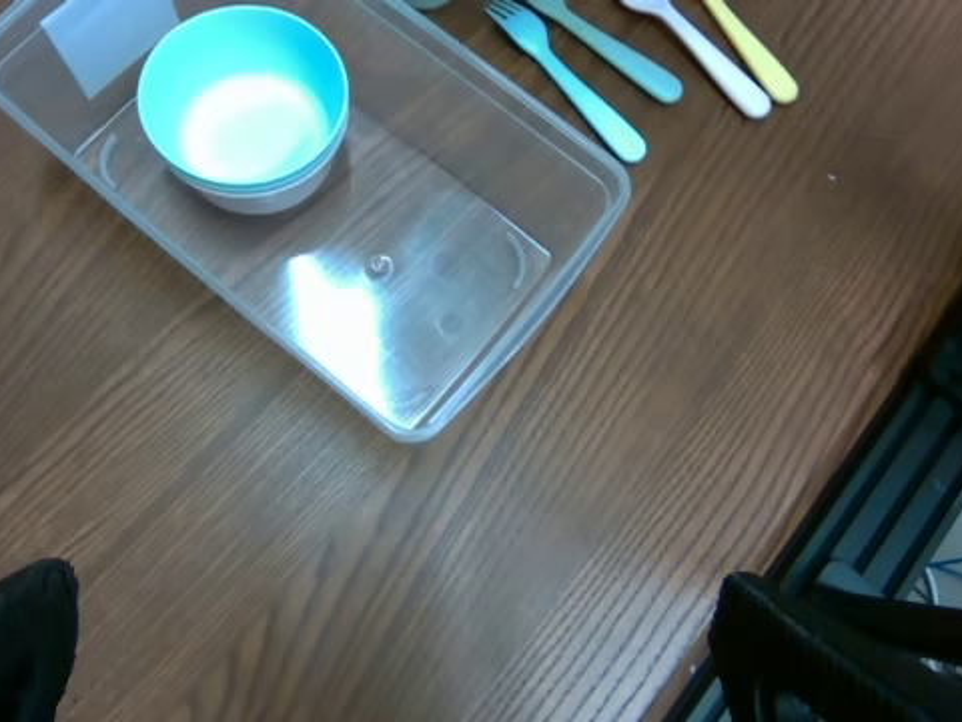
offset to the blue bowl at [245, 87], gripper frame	Left 0.099 meters, up 0.047 meters, forward 0.388 meters
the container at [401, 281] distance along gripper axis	0.328 meters
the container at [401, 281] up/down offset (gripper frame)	Down 0.065 meters
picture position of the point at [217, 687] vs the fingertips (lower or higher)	Lower
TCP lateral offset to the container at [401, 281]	Right 0.003 meters
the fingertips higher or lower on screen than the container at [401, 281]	Lower
